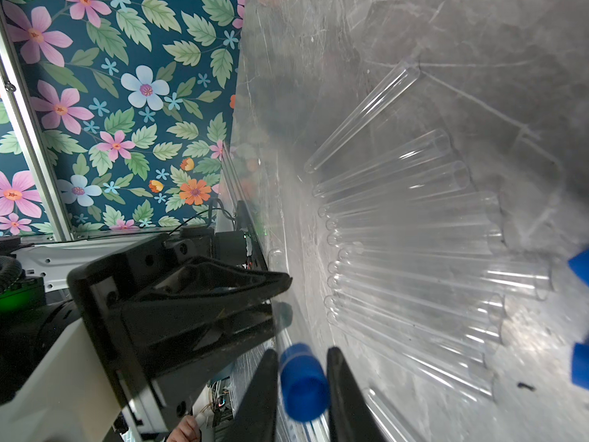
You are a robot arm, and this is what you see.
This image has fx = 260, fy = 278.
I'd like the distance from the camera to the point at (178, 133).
648 mm
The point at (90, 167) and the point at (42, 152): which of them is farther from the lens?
The point at (90, 167)
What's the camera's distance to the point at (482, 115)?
137 mm
